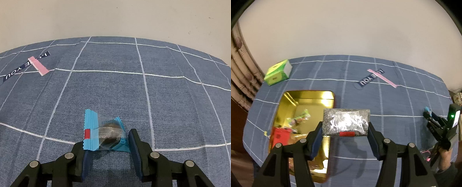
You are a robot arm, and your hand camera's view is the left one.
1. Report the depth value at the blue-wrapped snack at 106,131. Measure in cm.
about 9.6 centimeters
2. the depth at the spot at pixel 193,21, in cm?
about 25.0 centimeters
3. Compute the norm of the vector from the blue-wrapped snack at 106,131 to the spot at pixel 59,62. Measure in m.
about 0.197 meters
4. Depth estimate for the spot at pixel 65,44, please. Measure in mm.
about 293 millimeters
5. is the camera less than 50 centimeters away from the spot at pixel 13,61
yes
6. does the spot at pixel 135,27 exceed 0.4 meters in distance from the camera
no
